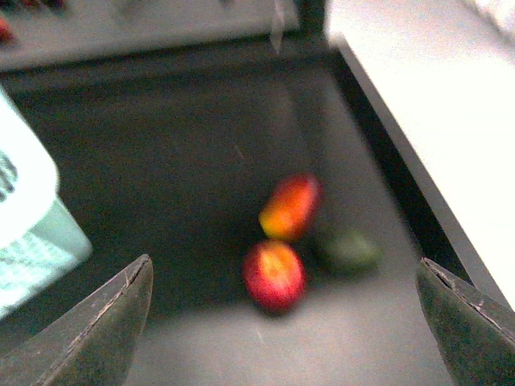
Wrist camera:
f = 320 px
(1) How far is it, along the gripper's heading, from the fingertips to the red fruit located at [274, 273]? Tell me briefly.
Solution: I'd say 8.5 in.
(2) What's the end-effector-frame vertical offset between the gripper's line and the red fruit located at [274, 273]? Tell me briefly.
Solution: Go 8.2 in down.
